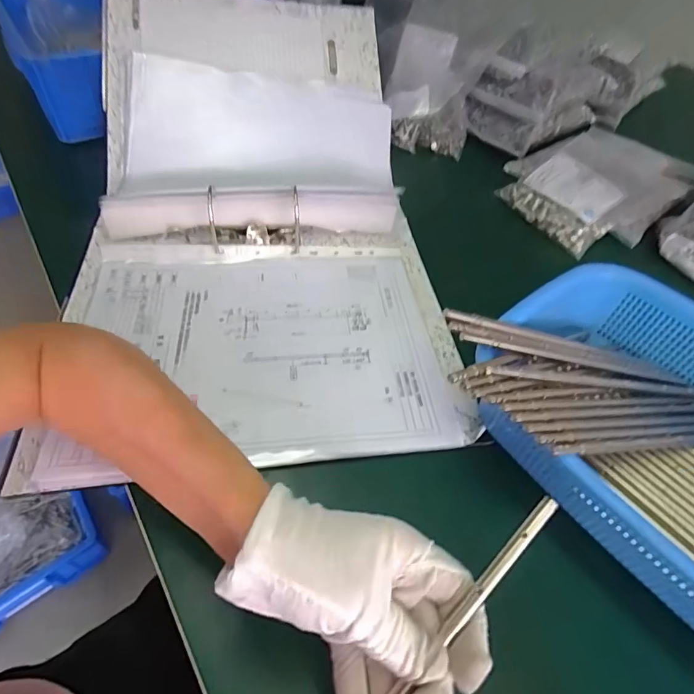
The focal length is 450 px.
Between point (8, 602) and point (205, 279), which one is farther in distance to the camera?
point (8, 602)

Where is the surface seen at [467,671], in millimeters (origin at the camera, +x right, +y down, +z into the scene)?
(53, 143, 213)

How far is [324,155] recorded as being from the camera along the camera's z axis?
0.53 meters

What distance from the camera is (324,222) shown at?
18.84 inches

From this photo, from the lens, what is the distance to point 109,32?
472mm

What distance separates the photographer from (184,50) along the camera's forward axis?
52.5 cm

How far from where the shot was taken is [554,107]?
0.59m

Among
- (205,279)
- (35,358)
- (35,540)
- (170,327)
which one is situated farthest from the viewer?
(35,540)

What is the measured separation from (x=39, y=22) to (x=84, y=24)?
0.169 feet

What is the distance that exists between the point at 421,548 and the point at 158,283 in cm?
32.4

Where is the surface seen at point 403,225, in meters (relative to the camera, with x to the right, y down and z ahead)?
(0.064, -0.139, 0.502)

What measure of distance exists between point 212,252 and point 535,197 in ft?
1.26

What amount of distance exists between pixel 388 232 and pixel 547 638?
0.38 meters

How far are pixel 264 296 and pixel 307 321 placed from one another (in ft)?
0.16

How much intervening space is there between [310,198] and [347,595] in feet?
1.22

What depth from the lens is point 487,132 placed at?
630 mm

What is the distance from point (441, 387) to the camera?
0.38 metres

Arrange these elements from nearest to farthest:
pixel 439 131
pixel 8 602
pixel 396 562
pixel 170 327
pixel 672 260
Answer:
pixel 396 562 → pixel 170 327 → pixel 672 260 → pixel 439 131 → pixel 8 602

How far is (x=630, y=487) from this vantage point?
33.2 centimetres

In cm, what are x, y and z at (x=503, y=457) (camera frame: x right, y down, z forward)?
(12.0, 8.3, 35.5)

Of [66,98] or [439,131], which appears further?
[439,131]

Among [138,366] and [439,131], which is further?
[439,131]

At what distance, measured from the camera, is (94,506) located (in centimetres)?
95.8
